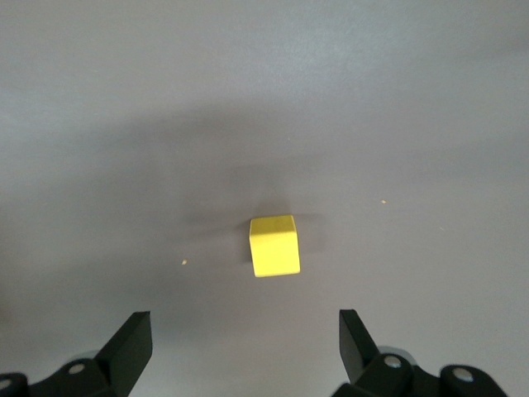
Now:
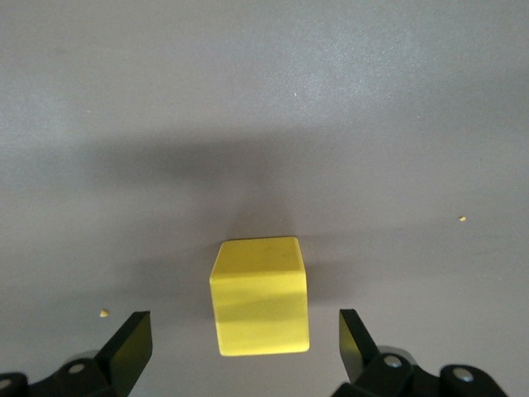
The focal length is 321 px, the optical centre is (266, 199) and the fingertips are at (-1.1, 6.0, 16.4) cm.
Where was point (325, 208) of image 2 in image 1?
[308, 198]
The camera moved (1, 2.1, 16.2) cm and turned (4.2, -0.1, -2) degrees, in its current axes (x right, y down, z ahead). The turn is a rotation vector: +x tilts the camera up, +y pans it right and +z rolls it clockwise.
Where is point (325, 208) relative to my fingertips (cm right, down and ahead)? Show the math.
Match in image 1: (308, 198)
Lens distortion: small
With the camera's turn undone = (308, 198) rotated by (-4.2, 0.1, 2) degrees = (308, 223)
Disparity in x = 308 - 325 = -17 px
Pixels from centre = 308 - 266 = 42 px
Depth = (focal length × move right - pixels from centre × move ahead) / disparity = (321 × 1 - 42 × 16.2) / (-17) = (321 - 680.4) / (-17) = -359.4 / (-17) = 21.1 cm
Right of the camera = (x - centre x) × depth / focal length = (325 - 266) × 21.1 / 321 = 3.9 cm
Down from the camera = (y - centre y) × depth / focal length = (208 - 199) × 21.1 / 321 = 0.6 cm
Offset = (right, down, depth) - fingertips = (3.9, 0.6, 21.1) - (-1.1, 6.0, 16.4) = (5.0, -5.4, 4.7) cm
Would closing now pinch that exact spot? no
